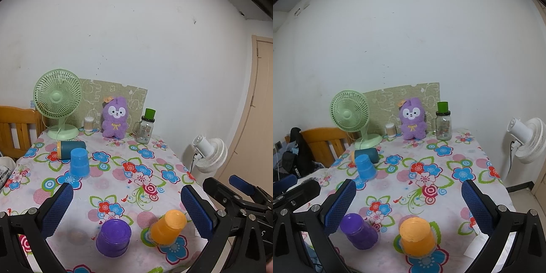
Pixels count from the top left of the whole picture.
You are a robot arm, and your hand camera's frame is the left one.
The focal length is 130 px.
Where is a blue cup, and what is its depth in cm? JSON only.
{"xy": [79, 162], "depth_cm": 36.2}
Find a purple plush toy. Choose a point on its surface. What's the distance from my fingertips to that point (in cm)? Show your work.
Where the fingertips would meet: at (125, 180), depth ≈ 13.1 cm
Purple plush toy: at (115, 120), depth ≈ 65.4 cm
Ahead = object depth - fingertip depth = 65.4 - 13.1 = 52.3 cm
Right of the fingertips ≈ -5.1 cm
Down from the fingertips ≈ -17.1 cm
Total distance = √(ahead² + right² + down²) = √(52.3² + (-5.1)² + (-17.1)²) = 55.3 cm
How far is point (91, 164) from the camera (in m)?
0.46
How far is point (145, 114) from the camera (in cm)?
64.8
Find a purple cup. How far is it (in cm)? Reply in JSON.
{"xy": [113, 237], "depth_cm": 17.4}
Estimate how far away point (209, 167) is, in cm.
74.3
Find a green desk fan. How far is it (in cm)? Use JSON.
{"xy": [58, 104], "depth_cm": 45.2}
